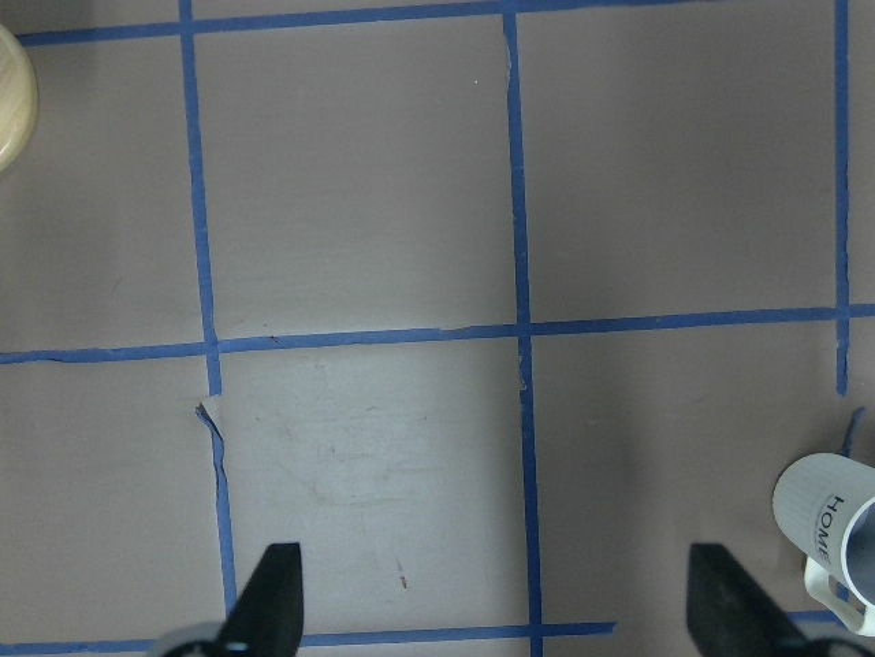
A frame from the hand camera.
Query: Looking at this frame, how far are the fingertips from the cup @ 825,493, in cm?
Result: around 38.1 centimeters
